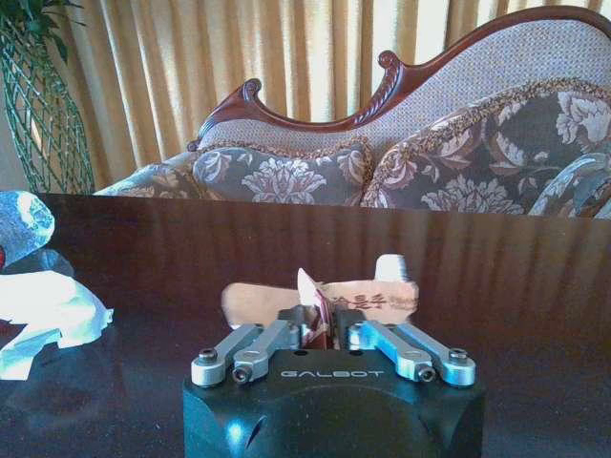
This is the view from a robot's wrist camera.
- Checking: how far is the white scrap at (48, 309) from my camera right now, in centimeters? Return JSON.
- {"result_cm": 20.9}
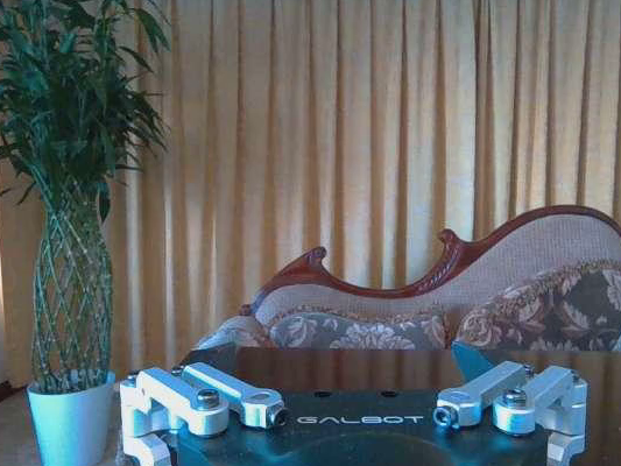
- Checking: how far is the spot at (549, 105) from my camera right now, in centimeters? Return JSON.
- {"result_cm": 247.1}
